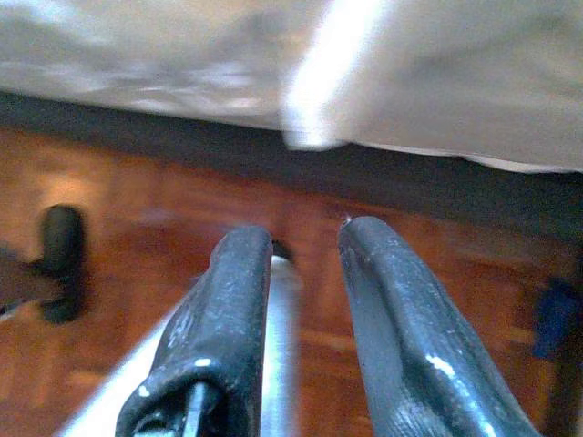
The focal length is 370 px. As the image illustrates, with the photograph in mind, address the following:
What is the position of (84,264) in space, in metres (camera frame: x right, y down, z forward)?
(-0.382, 0.092, 0.675)

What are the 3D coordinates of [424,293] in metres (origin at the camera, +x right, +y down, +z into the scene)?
(0.023, 0.014, 0.063)

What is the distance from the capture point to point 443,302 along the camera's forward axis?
0.064 meters

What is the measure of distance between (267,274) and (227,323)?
0.065 ft

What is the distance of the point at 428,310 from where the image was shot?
60 millimetres

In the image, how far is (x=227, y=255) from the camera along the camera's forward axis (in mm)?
75

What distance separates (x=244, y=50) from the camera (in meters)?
0.221

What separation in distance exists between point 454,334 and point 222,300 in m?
0.038

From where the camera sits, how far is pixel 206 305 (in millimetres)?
62

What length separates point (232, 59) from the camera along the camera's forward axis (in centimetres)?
23.1

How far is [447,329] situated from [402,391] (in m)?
0.012

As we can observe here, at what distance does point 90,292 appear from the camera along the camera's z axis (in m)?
0.678

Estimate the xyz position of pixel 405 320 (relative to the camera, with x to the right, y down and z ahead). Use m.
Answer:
(0.019, 0.017, 0.059)

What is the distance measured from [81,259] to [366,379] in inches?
28.50

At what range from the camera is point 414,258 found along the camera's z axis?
0.242 ft

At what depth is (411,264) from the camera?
0.230 feet
